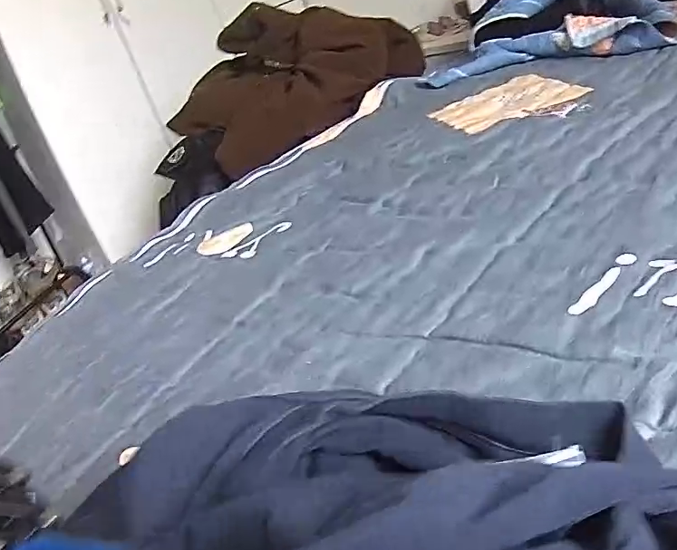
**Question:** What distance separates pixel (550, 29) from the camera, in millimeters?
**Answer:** approx. 1098 millimeters

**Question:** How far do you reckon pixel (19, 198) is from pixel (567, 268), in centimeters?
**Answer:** approx. 190.2 centimeters

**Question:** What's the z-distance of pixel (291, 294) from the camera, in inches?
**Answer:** approx. 22.6 inches

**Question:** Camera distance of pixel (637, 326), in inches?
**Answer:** approx. 14.5 inches

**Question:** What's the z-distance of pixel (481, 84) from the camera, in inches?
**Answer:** approx. 40.2 inches

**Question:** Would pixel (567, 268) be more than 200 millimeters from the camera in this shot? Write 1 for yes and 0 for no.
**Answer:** 1

